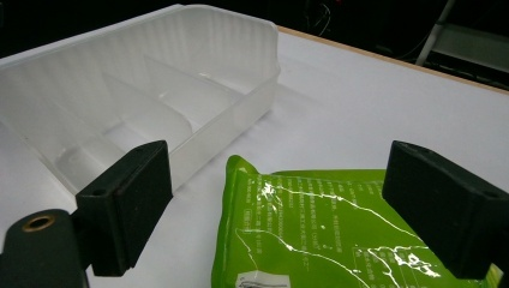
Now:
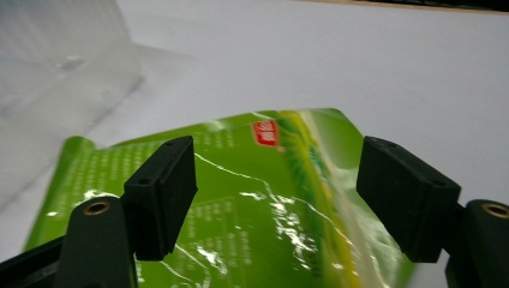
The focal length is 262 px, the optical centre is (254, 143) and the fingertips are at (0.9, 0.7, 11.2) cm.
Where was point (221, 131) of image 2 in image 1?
[377, 183]
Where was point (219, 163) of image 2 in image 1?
[382, 215]
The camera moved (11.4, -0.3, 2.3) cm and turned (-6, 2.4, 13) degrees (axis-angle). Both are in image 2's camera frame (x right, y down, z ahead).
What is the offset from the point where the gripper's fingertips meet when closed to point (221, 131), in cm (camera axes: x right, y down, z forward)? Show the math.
Match in image 1: (377, 183)
Lens distortion: small
With the camera's turn undone = (377, 183) rotated by (6, -2.4, -13) degrees = (366, 128)
Parallax in x = 366 - 221 = 145 px
Pixels from centre = 366 - 254 = 112 px
Depth = (focal length * move right - pixels from centre * move ahead) / parallax = (262 * 11.4 - 112 * 2.3) / 145 = (2986.8 - 257.6) / 145 = 2729.2 / 145 = 18.8 cm
Right of the camera = (x - centre x) * depth / focal length = (221 - 254) * 18.8 / 262 = -2.4 cm
Down from the camera = (y - centre y) * depth / focal length = (131 - 143) * 18.8 / 262 = -0.9 cm
From the fingertips = (right, down, depth) - fingertips = (-2.4, -0.9, 18.8) - (0.9, 0.7, 11.2) = (-3.3, -1.6, 7.6) cm
Is that point where the fingertips would close? no
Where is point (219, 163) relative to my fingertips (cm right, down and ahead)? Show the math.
Match in image 1: (382, 215)
Lens distortion: small
With the camera's turn undone = (382, 215) rotated by (6, -2.4, -13) degrees = (376, 157)
Parallax in x = 376 - 219 = 157 px
Pixels from centre = 376 - 254 = 122 px
Depth = (focal length * move right - pixels from centre * move ahead) / parallax = (262 * 11.4 - 122 * 2.3) / 157 = (2986.8 - 280.6) / 157 = 2706.2 / 157 = 17.2 cm
Right of the camera = (x - centre x) * depth / focal length = (219 - 254) * 17.2 / 262 = -2.3 cm
Down from the camera = (y - centre y) * depth / focal length = (163 - 143) * 17.2 / 262 = 1.3 cm
From the fingertips = (right, down, depth) - fingertips = (-2.3, 1.3, 17.2) - (0.9, 0.7, 11.2) = (-3.2, 0.6, 6.0) cm
Is that point where the fingertips would close? no
